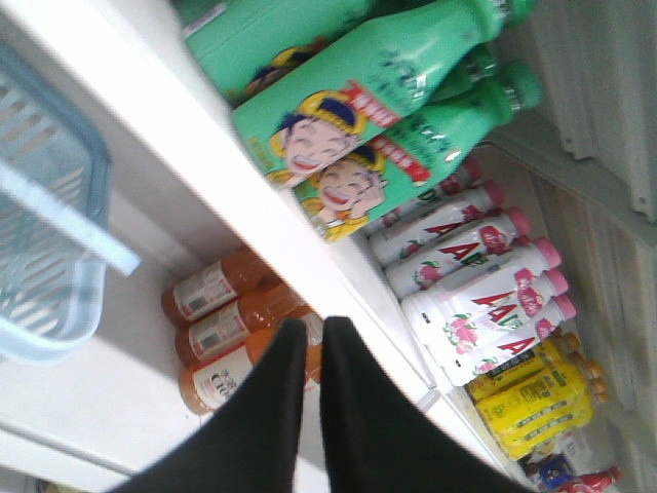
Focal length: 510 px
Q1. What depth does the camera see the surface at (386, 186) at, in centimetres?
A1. Approximately 38.5 cm

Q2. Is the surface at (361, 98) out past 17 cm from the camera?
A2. Yes

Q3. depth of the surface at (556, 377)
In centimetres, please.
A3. Approximately 84.6 cm

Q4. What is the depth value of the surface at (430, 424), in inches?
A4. Approximately 3.0 in

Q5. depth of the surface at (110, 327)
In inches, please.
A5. Approximately 24.4 in

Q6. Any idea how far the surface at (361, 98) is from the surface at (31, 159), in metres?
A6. Approximately 0.343 m

